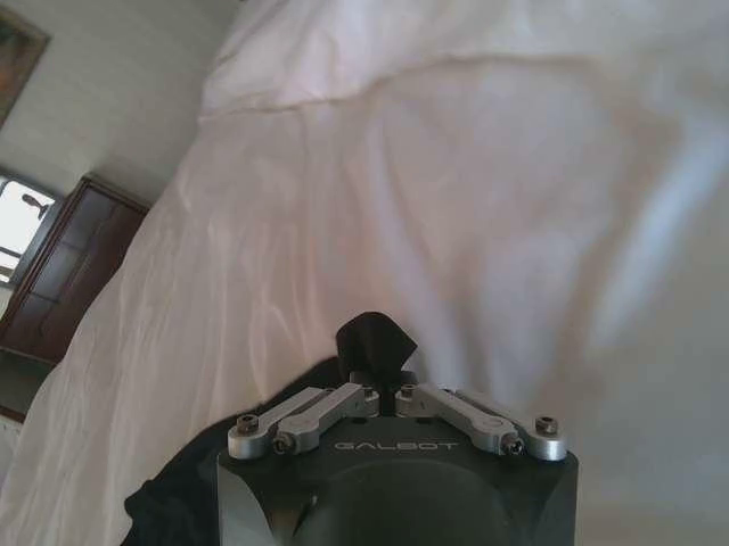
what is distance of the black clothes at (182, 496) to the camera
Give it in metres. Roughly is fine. 0.34
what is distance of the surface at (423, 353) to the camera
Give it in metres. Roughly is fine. 0.23
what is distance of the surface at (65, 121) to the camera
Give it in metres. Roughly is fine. 2.80
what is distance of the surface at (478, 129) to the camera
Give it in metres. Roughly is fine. 0.27
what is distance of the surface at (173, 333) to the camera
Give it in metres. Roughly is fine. 0.56
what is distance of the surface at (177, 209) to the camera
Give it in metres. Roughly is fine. 0.98
